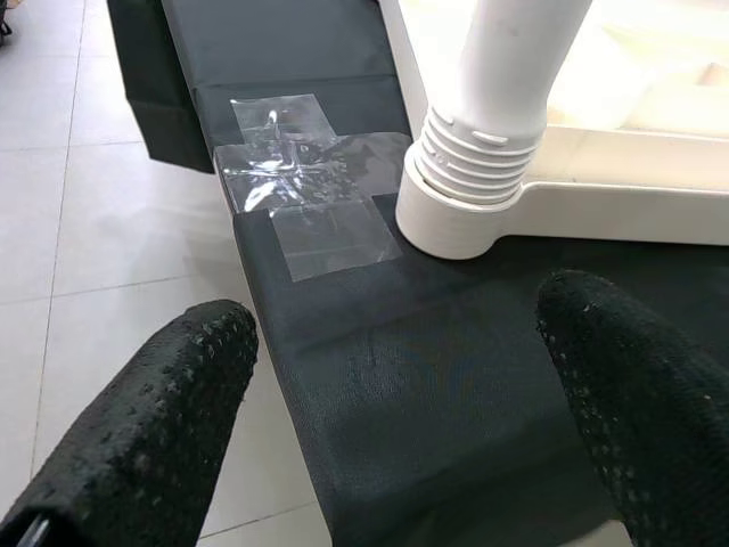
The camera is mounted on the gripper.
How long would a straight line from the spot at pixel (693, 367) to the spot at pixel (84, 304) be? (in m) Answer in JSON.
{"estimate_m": 1.038}
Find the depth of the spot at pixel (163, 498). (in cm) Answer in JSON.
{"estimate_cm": 6.2}
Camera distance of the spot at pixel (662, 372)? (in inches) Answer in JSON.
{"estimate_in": 2.6}
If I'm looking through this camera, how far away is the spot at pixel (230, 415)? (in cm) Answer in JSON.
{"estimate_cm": 8.6}
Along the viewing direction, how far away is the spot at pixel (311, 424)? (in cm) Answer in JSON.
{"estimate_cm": 18.3}
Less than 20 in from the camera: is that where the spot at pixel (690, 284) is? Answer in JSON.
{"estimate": true}
